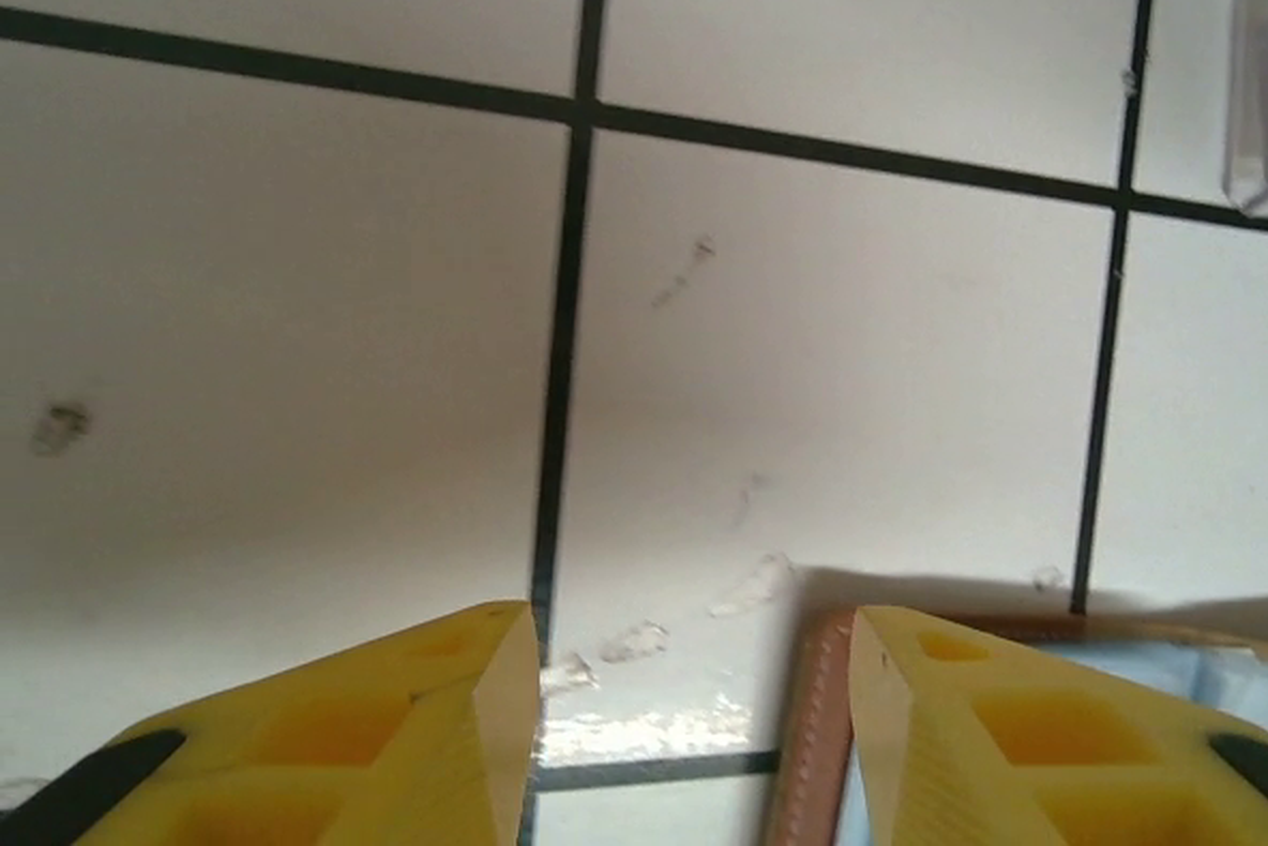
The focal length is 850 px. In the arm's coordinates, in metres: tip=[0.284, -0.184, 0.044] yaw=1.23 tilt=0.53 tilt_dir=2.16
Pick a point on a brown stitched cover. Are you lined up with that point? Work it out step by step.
Brown stitched cover: at (817, 748)
Going straight down, the gripper lands at: (612, 552)
Error right in the picture: about 0.032 m
Error up in the picture: about -0.034 m
Picture right, in the arm's axes = (cos(yaw), sin(yaw)) = (cos(1.23), sin(1.23)) = (0.334, 0.942)
Picture up, in the arm's axes = (-sin(yaw), cos(yaw)) = (-0.942, 0.334)
Move = error right * picture right + error up * picture up = 0.032 * (0.334, 0.942) + (-0.034) * (-0.942, 0.334) = (0.043, 0.019) m
New position = tip + move = (0.284, -0.184) + (0.043, 0.019) = (0.327, -0.165) m
Distance to move = sqrt(0.043^2 + 0.019^2) = 0.047 m
Lined up (within 0.02 m)? 0.047 >= 0.02, so no
